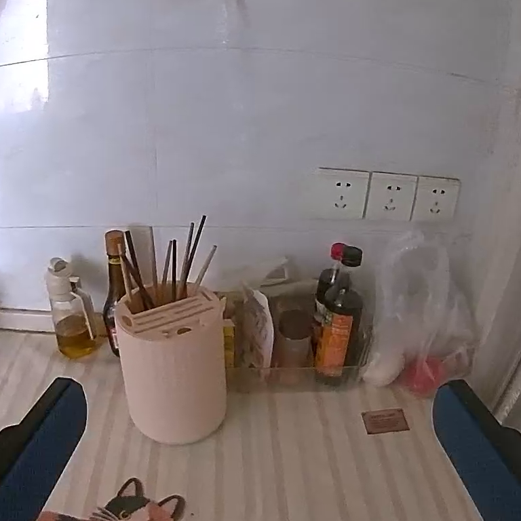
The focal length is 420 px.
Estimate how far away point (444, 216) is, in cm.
67.8
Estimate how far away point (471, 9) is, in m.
0.507
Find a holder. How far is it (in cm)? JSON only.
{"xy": [171, 371], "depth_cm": 48.1}
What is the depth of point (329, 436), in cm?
57.4
